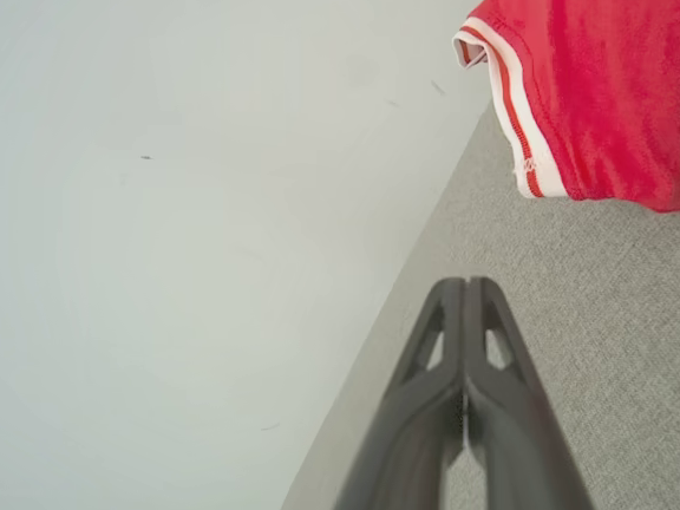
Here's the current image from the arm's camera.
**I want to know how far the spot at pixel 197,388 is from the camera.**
82.7 centimeters

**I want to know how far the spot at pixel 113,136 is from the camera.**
61.7 centimeters

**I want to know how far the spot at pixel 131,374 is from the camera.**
81.2 centimeters

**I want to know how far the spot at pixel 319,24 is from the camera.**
54.5 centimeters

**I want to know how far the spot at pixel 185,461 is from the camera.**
91.6 centimeters

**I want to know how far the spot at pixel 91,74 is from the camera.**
58.2 centimeters

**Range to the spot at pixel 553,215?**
25.1 centimeters

